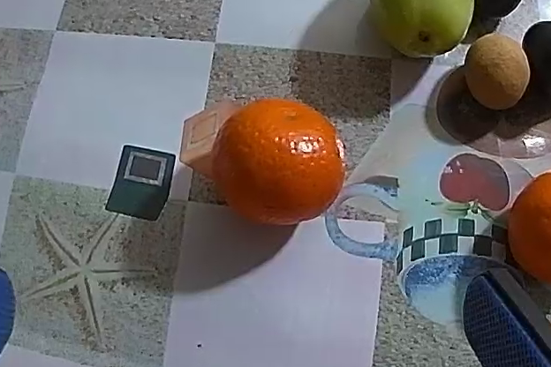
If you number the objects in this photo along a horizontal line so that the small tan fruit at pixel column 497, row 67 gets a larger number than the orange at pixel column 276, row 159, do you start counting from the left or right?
left
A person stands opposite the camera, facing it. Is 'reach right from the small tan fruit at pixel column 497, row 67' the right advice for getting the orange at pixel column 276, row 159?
yes
